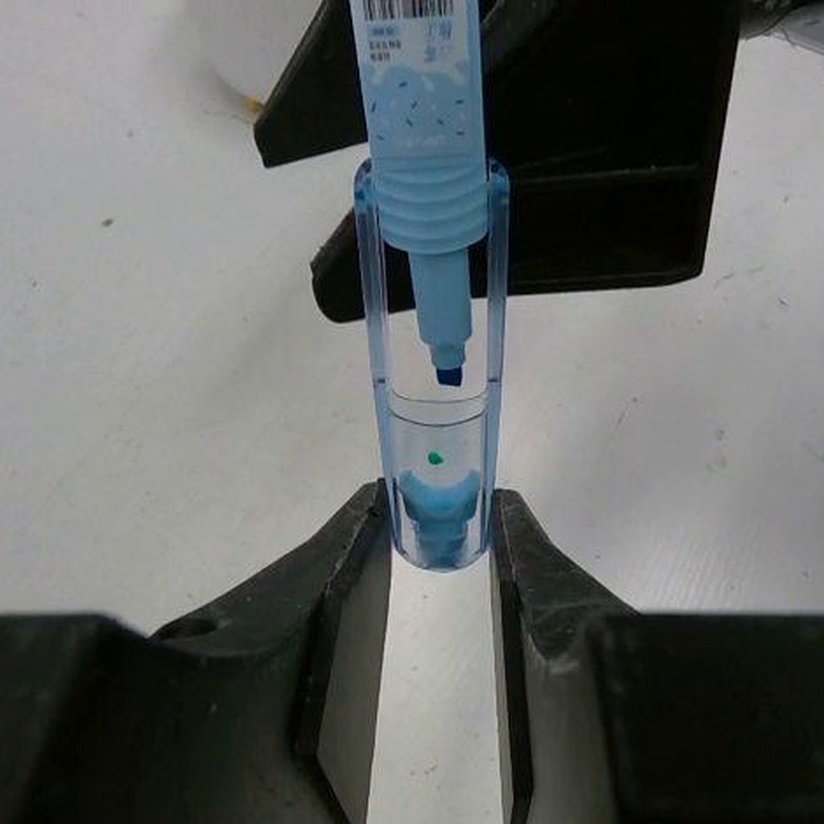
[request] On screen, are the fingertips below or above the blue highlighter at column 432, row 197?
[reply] below
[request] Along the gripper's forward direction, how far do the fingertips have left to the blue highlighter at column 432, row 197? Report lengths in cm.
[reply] 1.7 cm
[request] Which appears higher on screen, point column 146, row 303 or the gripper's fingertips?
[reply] point column 146, row 303
